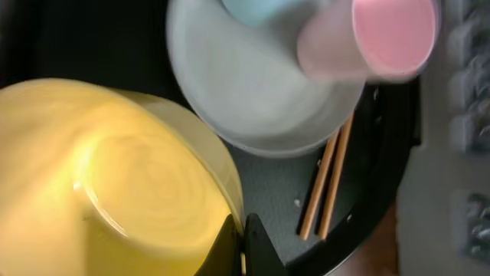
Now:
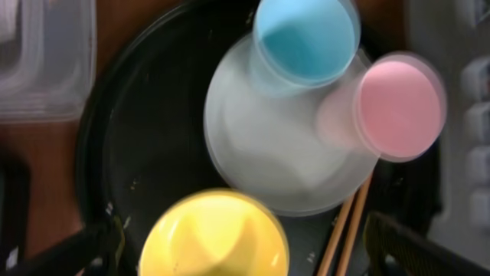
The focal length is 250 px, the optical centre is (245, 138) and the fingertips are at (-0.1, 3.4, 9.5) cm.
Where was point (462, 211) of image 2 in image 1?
[441, 139]
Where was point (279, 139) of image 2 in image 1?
[255, 72]
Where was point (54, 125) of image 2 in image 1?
out of view
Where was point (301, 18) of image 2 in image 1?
out of view
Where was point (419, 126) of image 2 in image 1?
[414, 39]
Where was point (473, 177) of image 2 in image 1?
[453, 106]
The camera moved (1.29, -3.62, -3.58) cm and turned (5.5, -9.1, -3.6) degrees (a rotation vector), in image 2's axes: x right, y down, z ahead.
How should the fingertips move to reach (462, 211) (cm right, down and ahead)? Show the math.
In image 1: (441, 139)
Lens distortion: small
With the camera's turn undone = (441, 139) rotated by (-5.5, 9.1, 3.6) degrees = (516, 181)
Disparity in x = 516 − 462 = 54 px
Pixels from centre = 516 − 245 = 271 px
Depth = (focal length × move right − pixels from centre × move ahead) / disparity = (250 × 1.29 − 271 × (-3.58)) / 54 = (322.5 − (-970.18)) / 54 = 1292.68 / 54 = 23.9 cm
Right of the camera ≈ 21.1 cm
Down from the camera ≈ 7.0 cm
Offset = (right, down, depth) − fingertips = (21.1, 7.0, 23.9) − (-0.1, 3.4, 9.5) = (21.2, 3.6, 14.4) cm
Would the fingertips close on that exact spot? no
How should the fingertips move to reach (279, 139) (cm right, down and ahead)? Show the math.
In image 1: (255, 72)
Lens distortion: small
With the camera's turn undone = (255, 72) rotated by (-5.5, 9.1, 3.6) degrees = (298, 98)
Disparity in y = 98 − 139 = -41 px
Pixels from centre = 98 − 138 = -40 px
Depth = (focal length × move down − pixels from centre × move ahead) / disparity = (250 × (-3.62) − (-40) × (-3.58)) / (-41) = (-905 − 143.2) / (-41) = -1048.2 / (-41) = 25.6 cm
Right of the camera = (x − centre x) × depth / focal length = (279 − 245) × 25.6 / 250 = 3.5 cm
Down from the camera = (y − centre y) × depth / focal length = (139 − 138) × 25.6 / 250 = 0.1 cm
Offset = (right, down, depth) − fingertips = (3.5, 0.1, 25.6) − (-0.1, 3.4, 9.5) = (3.6, -3.3, 16.1) cm
Would the fingertips close on that exact spot? no
